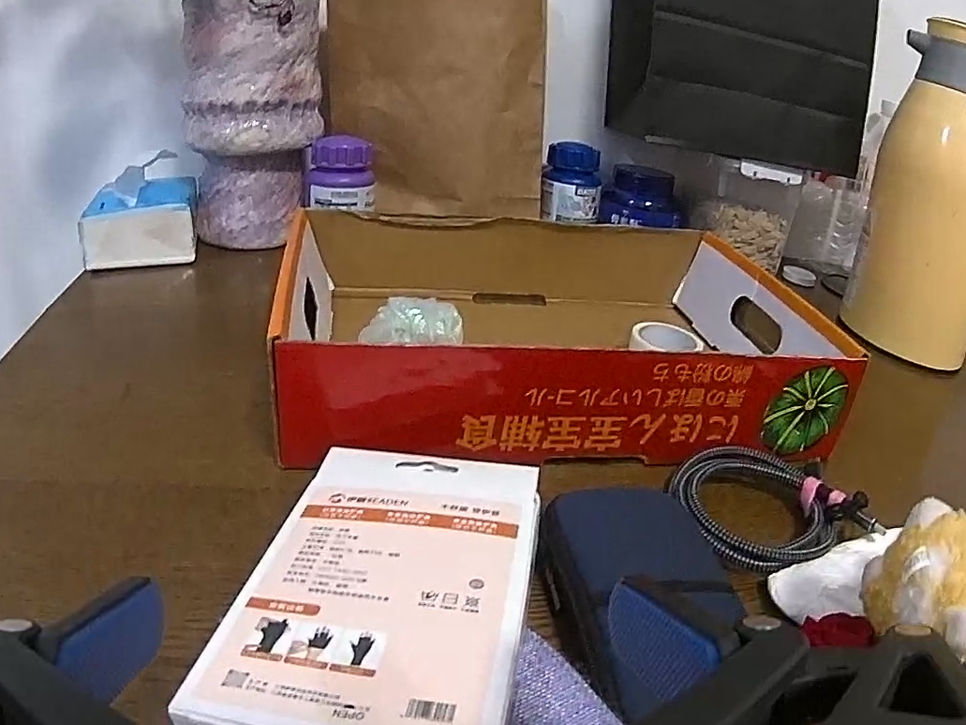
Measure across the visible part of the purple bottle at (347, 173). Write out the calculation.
Actual span ≈ 5.8 cm
Endpoints: (306, 173), (372, 173)
Apparent span = 372 − 306 = 66 px
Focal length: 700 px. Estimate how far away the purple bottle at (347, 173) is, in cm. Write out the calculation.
Depth = focal length × actual span / apparent span = 700 × 5.8 / 66 = 61.5 cm
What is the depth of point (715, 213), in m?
0.63
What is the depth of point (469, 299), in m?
0.54
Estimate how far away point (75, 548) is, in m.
0.29
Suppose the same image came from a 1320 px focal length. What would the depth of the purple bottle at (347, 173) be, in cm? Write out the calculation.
Depth = focal length × actual span / apparent span = 1320 × 5.8 / 66 = 116.0 cm
